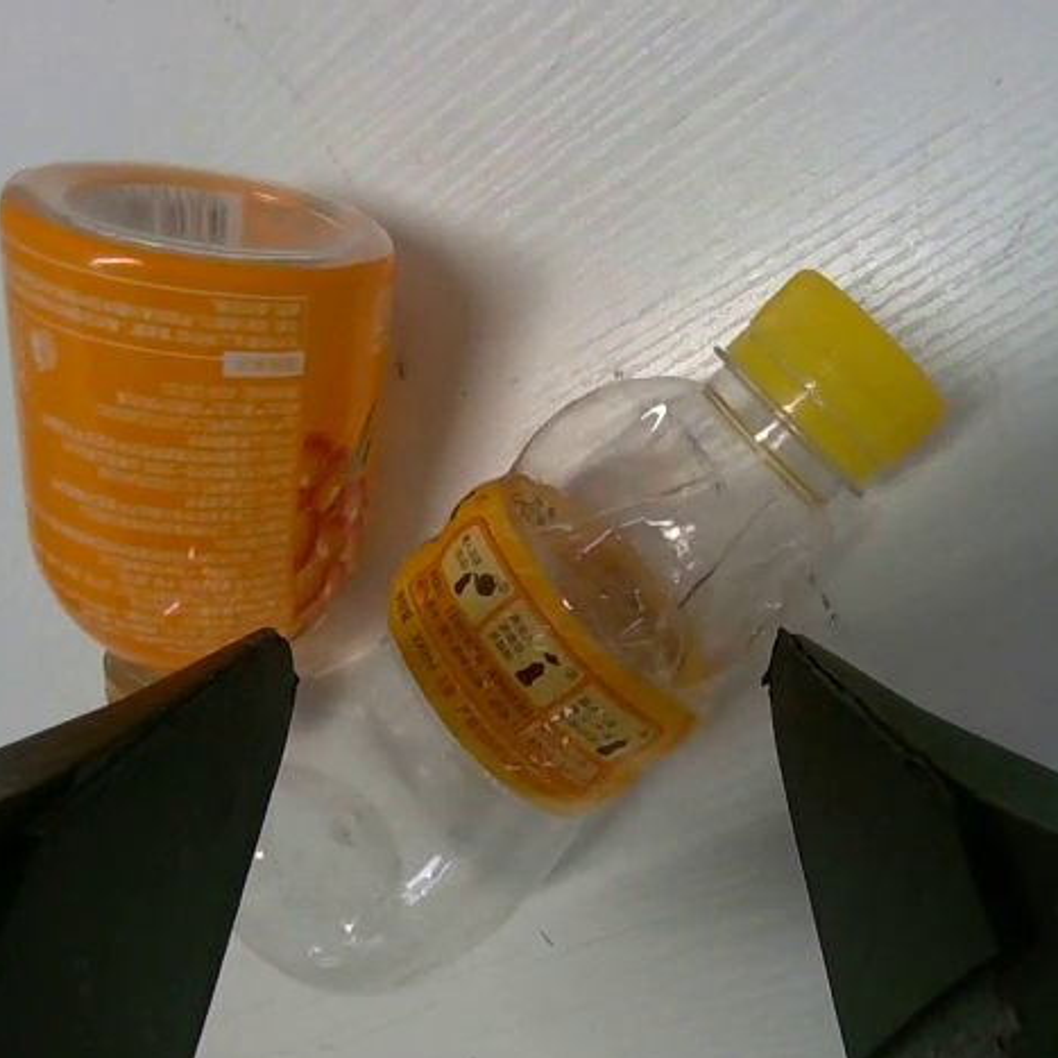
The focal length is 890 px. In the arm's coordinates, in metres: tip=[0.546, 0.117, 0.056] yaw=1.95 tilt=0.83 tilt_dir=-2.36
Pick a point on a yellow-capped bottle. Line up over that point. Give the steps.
Yellow-capped bottle: at (572, 624)
Spot straight below the gripper: (531, 656)
Gap right in the image ≈ 0.014 m
Gap up in the image ≈ 0.009 m
Image right, in the arm's axes = (cos(yaw), sin(yaw)) = (cos(1.95), sin(1.95)) = (-0.370, 0.929)
Image up, in the arm's axes = (-sin(yaw), cos(yaw)) = (-0.929, -0.370)
Move = gap right × image right + gap up × image up = 0.014 × (-0.370, 0.929) + 0.009 × (-0.929, -0.370) = (-0.014, 0.010) m
Goal = tip + move = (0.546, 0.117) + (-0.014, 0.010) = (0.532, 0.127) m
Distance to move = √((-0.014)² + 0.010²) = 0.017 m
Already lined up (within 0.02 m)? 0.017 < 0.02, so yes
